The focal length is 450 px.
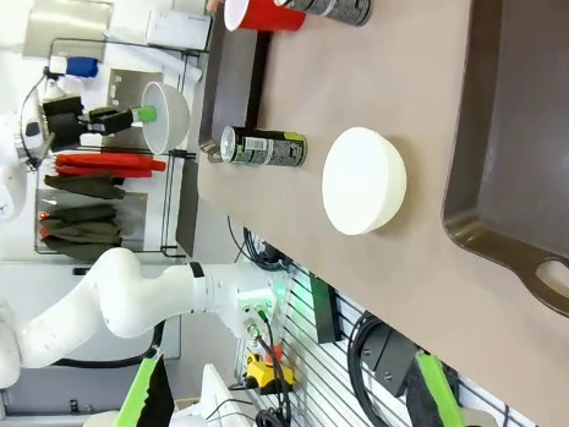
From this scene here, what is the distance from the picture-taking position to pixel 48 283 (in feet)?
12.369

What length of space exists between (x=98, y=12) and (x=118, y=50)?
39.4 centimetres

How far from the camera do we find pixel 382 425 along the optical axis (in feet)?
2.070

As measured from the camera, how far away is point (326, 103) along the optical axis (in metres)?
0.602

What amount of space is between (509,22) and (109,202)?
393.1 cm

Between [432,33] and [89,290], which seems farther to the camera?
[89,290]

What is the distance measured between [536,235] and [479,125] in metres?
0.108

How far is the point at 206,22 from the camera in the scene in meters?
3.704

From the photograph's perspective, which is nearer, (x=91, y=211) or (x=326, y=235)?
(x=326, y=235)

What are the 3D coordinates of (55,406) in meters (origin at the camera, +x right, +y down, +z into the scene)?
(-2.100, 1.750, 3.451)

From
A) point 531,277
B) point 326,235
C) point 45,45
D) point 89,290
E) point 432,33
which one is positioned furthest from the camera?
point 45,45

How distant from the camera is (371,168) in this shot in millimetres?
437

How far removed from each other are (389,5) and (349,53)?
0.302ft

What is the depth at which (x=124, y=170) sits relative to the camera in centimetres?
376.9

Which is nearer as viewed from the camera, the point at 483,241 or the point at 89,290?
the point at 483,241

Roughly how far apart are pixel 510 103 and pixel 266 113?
48.5 cm

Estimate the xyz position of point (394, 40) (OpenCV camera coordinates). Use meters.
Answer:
(0.126, -0.198, 0.476)

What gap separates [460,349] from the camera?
385mm

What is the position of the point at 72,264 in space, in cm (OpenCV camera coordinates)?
(-197.2, 45.8, 382.4)

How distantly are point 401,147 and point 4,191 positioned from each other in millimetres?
577

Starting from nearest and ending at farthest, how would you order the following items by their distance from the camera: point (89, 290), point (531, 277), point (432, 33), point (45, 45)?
point (531, 277), point (432, 33), point (89, 290), point (45, 45)

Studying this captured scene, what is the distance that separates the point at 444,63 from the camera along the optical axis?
0.407 metres

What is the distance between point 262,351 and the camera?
3.198 feet
